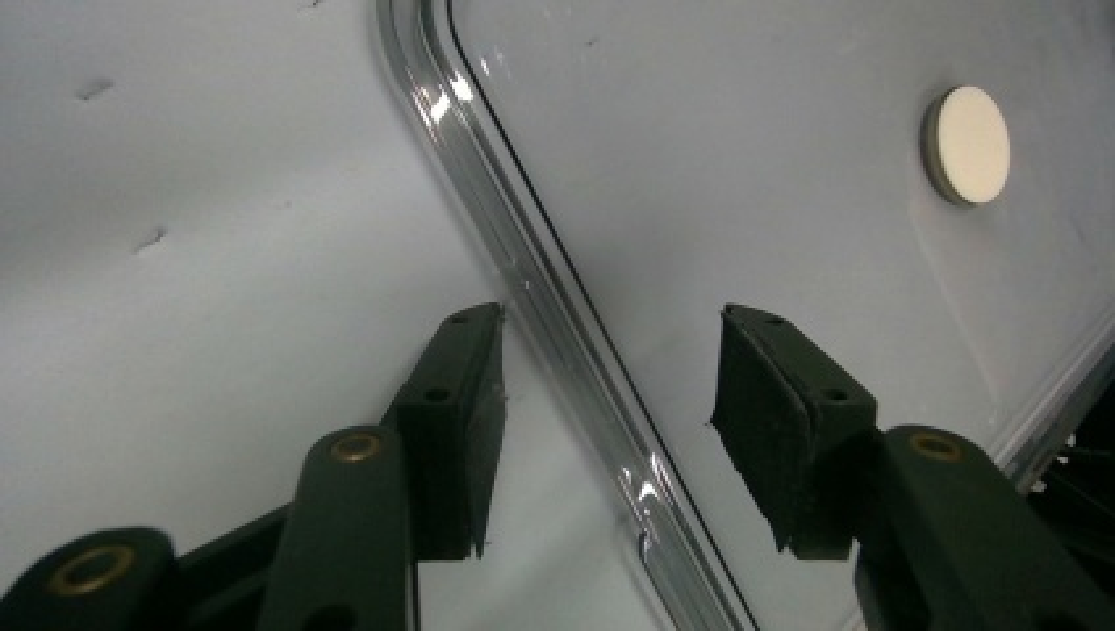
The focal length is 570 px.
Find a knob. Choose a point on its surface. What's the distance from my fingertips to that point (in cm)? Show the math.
Where the fingertips would meet: at (607, 353), depth ≈ 11.4 cm
Knob: at (969, 145), depth ≈ 16.9 cm
Forward = object depth − fingertip depth = 16.9 − 11.4 = 5.5 cm
Right of the fingertips ≈ 11.3 cm
Down from the fingertips ≈ -5.8 cm
Total distance = √(forward² + right² + down²) = √(5.5² + 11.3² + (-5.8)²) = 13.8 cm
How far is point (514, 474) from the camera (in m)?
0.110
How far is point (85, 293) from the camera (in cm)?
8.2
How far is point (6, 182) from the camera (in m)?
0.079
